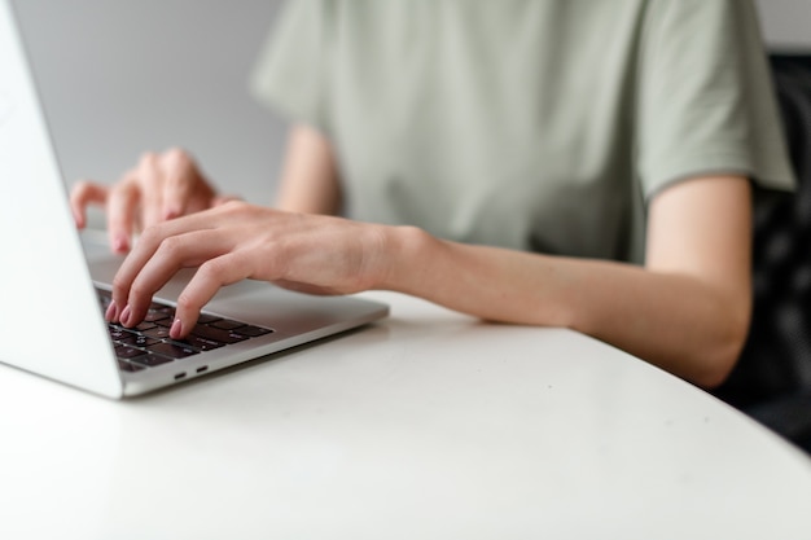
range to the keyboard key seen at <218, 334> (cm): 71
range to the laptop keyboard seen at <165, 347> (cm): 68
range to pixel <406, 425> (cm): 62
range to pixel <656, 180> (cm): 96
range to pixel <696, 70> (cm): 97
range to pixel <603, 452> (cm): 60
